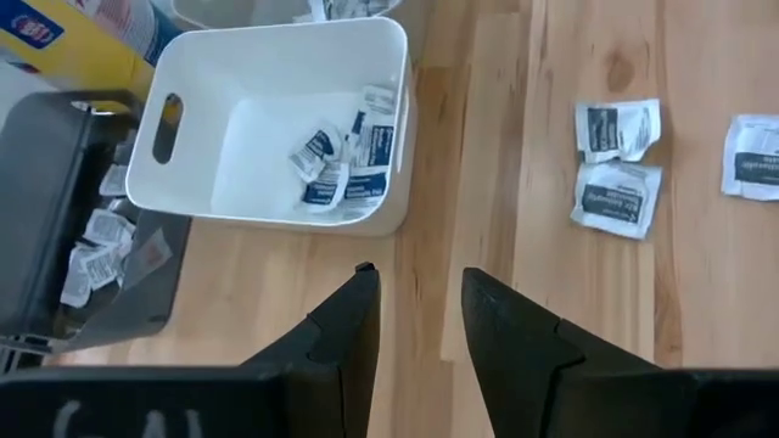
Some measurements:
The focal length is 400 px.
Input: Which direction, left or right, would a camera pan that heads away from the white bin at (269, 79)?
Output: Right.
Input: If the gripper was sweeping leftward in the camera view to line up with the small white packet at (617, 186) and stopped now, which describes its error, stopped short or overshot?
Output: Overshot.
Input: To slide the white bin at (269, 79) toward the centre of the photo, which side of it should I push, right or left?
Output: Left.
